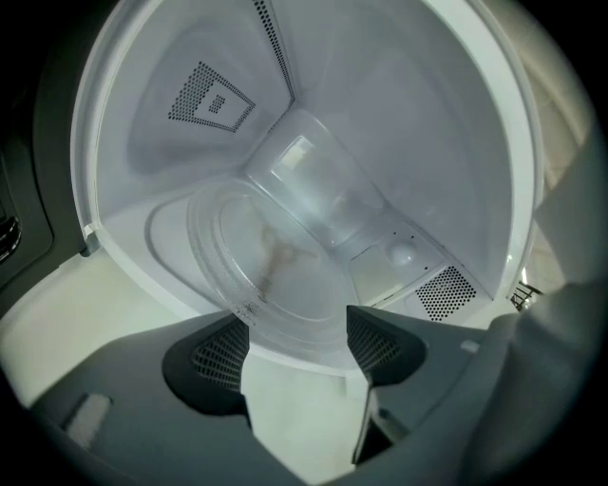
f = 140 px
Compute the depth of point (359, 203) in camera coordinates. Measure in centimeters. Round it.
28cm
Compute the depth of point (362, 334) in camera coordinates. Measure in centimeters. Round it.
7cm
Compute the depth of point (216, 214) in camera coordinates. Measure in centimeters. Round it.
15cm
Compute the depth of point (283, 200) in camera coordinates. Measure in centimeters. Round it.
29cm
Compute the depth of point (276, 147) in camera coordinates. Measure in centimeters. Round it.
24cm
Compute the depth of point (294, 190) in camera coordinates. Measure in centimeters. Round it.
29cm
